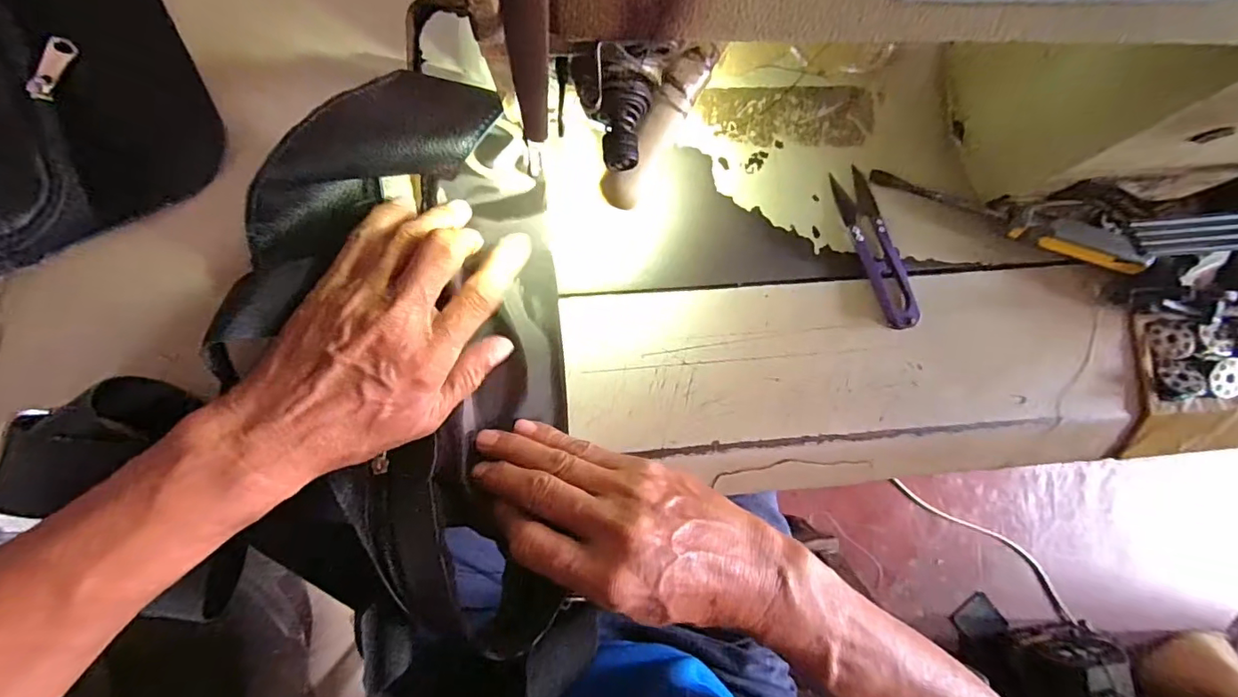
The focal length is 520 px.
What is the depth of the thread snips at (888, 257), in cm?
31.4
